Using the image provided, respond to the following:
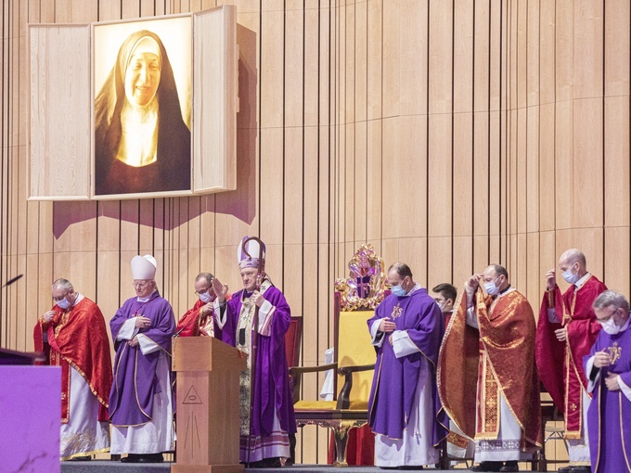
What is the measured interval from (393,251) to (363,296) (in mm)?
1694

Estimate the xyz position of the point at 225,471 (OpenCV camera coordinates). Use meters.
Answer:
(-0.61, 1.61, 16.47)

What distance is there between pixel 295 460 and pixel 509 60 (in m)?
4.39

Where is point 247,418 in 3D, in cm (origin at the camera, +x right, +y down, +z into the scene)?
(-51, 136, 1794)

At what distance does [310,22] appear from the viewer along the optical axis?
23.6m

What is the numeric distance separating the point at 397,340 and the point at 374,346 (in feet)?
2.37

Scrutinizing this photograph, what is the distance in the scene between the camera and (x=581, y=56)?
790 inches

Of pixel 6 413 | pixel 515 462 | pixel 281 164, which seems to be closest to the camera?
pixel 6 413

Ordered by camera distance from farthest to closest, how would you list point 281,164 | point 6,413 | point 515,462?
point 281,164
point 515,462
point 6,413

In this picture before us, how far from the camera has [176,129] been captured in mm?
24006

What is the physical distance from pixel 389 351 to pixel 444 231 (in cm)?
401

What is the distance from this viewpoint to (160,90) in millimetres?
24195

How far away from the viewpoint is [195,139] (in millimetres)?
23740

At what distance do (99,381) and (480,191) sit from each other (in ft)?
12.8

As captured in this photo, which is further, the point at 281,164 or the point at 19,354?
the point at 281,164

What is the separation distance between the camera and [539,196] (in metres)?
20.7

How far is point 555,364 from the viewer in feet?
56.5

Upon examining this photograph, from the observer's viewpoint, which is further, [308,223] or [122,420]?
[308,223]

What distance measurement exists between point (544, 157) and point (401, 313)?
10.2 ft

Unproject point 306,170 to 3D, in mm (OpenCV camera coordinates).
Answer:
(-86, -646, 23469)

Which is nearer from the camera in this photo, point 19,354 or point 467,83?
point 19,354

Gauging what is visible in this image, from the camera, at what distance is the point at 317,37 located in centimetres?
2358

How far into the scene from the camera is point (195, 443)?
644 inches
